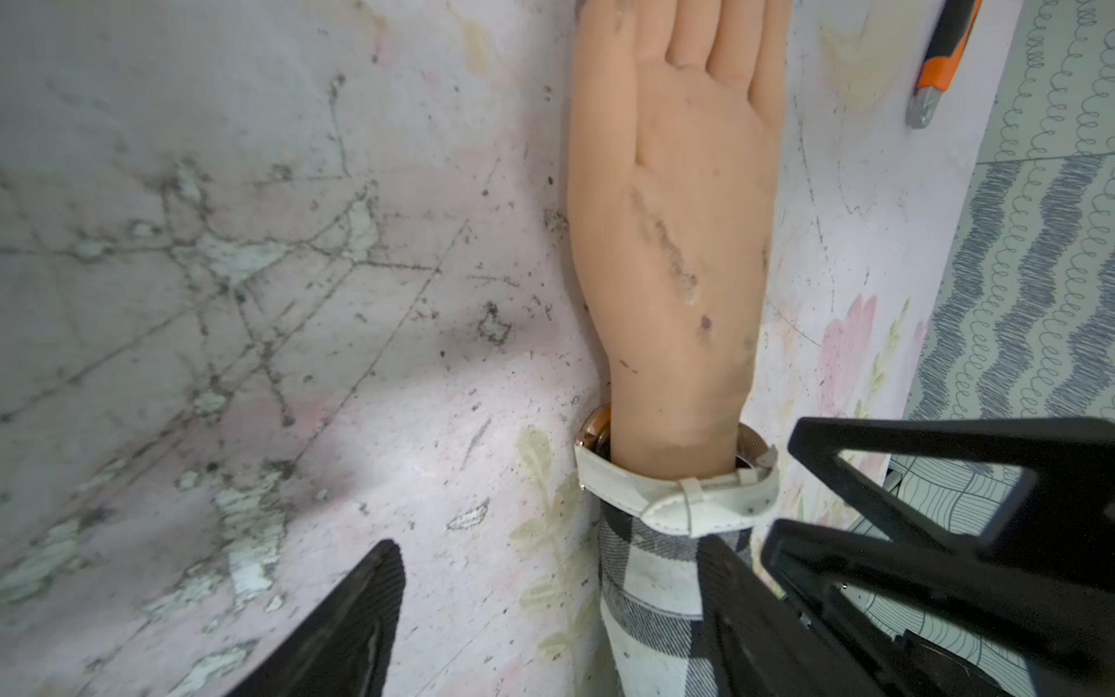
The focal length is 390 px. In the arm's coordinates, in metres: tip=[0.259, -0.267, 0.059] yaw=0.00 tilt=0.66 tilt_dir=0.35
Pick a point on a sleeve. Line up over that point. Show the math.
Sleeve: pixel (648, 562)
Going straight down, the gripper lands at: (471, 474)
Offset right in the picture ≈ 0.045 m
Offset up in the picture ≈ -0.028 m
Picture right, in the arm's axes = (cos(yaw), sin(yaw)) = (cos(0.00), sin(0.00)) = (1.000, 0.000)
Picture up, in the arm's axes = (-sin(yaw), cos(yaw)) = (0.000, 1.000)
Move = offset right × picture right + offset up × picture up = 0.045 × (1.000, 0.000) + (-0.028) × (0.000, 1.000) = (0.045, -0.028) m
New position = tip + move = (0.259, -0.267) + (0.045, -0.028) = (0.304, -0.295) m
Length of the move = √(0.045² + (-0.028)²) = 0.053 m
Lined up to begin with (within 0.02 m)? 0.053 ≥ 0.02, so no
